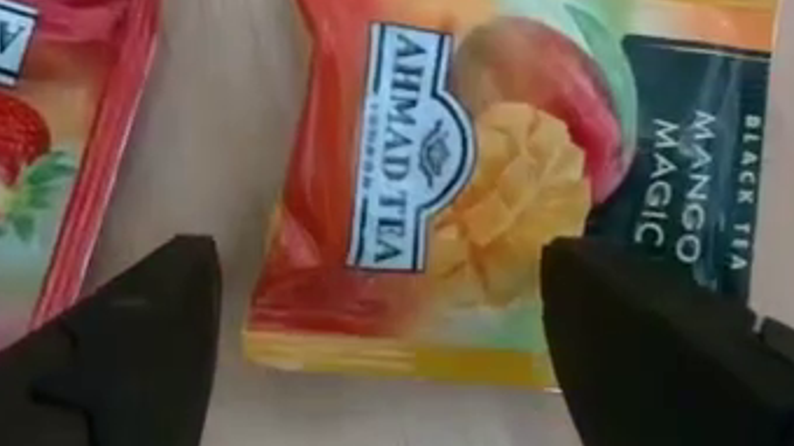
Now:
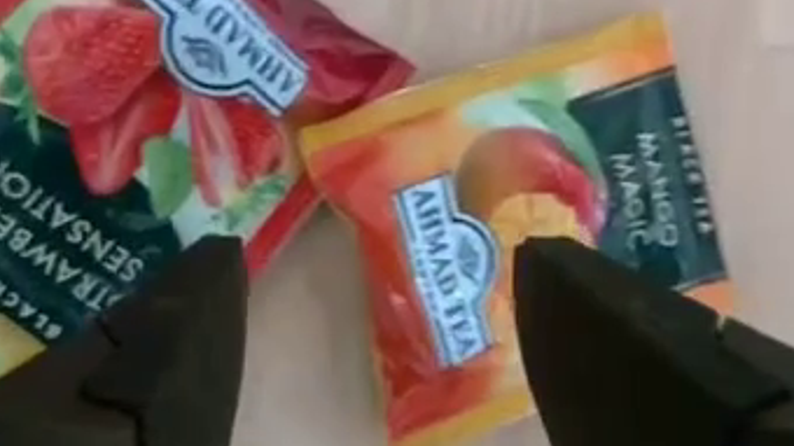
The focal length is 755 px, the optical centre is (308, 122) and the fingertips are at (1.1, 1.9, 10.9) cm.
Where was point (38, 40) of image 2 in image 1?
out of view
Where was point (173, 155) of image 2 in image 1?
out of view
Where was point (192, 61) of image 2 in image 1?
out of view
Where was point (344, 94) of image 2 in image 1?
[92, 24]
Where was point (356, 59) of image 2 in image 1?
out of view
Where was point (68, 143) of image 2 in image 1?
out of view
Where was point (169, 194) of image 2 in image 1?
out of view
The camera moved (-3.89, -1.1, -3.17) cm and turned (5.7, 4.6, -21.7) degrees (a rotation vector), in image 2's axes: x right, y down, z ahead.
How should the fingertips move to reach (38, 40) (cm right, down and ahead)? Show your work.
In image 1: out of view, so can't triangulate
Estimated depth ≈ 12.0 cm
Right of the camera = (x − centre x) × depth / focal length = (38 − 308) × 12.0 / 755 = -4.3 cm
Down from the camera = (y − centre y) × depth / focal length = (40 − 122) × 12.0 / 755 = -1.3 cm
From the fingertips = (right, down, depth) − fingertips = (-4.3, -1.3, 12.0) − (1.1, 1.9, 10.9) = (-5.4, -3.2, 1.1) cm
Between the fingers? no
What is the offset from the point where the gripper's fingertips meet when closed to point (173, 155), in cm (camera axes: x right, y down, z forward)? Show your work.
In image 1: out of view, so can't triangulate
Estimated depth ≈ 12.5 cm
Right of the camera = (x − centre x) × depth / focal length = (173 − 308) × 12.5 / 755 = -2.2 cm
Down from the camera = (y − centre y) × depth / focal length = (155 − 122) × 12.5 / 755 = 0.5 cm
From the fingertips = (right, down, depth) − fingertips = (-2.2, 0.5, 12.5) − (1.1, 1.9, 10.9) = (-3.3, -1.4, 1.6) cm
Between the fingers? no
